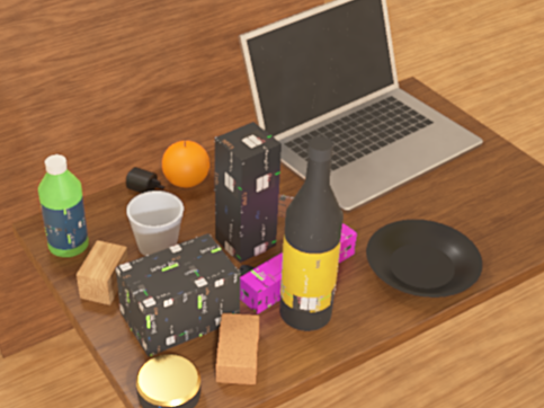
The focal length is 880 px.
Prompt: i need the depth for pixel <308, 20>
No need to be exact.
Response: 158 cm.

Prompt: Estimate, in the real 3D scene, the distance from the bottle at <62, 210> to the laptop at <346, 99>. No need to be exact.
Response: 62 cm.

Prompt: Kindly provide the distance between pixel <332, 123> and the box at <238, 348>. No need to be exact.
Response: 59 cm.

